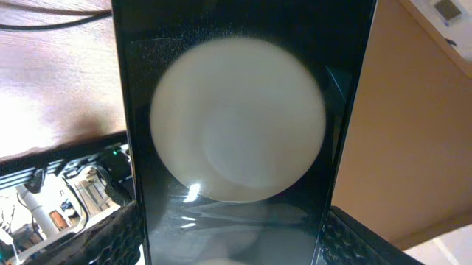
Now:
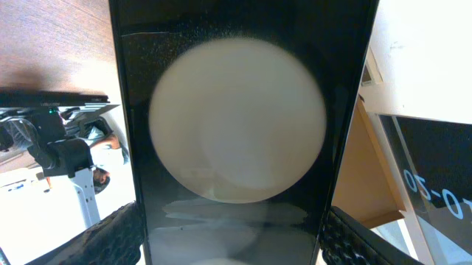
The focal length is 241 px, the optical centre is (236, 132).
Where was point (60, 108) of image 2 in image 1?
[122, 147]
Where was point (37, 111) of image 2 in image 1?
[103, 155]
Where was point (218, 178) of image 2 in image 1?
moved
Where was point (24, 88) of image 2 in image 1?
[87, 137]
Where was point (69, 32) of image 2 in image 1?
[98, 74]
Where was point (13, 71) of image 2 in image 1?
[70, 126]
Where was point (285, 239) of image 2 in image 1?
moved
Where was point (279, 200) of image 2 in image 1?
moved
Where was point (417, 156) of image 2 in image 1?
out of view
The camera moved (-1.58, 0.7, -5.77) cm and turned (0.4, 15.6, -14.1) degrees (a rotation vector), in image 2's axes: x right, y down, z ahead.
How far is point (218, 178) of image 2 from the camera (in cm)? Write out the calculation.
Match in image 1: it moved, so can't triangulate
Depth by eye: about 8.3 cm
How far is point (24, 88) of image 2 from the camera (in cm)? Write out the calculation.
Match in image 1: (87, 137)
Lens distortion: small
Without the rotation = (87, 137) rotated by (-0.4, -15.6, 14.1) degrees = (-20, 85)
Disparity in x = -20 - 24 = -44 px
Pixels from centre = -20 - 236 = -256 px
Depth = (focal length * move right - pixels from centre * move ahead) / disparity = (241 * (-1.58) - (-256) * (-5.77)) / (-44) = (-380.78 - 1477.12) / (-44) = -1857.9 / (-44) = 42.2 cm
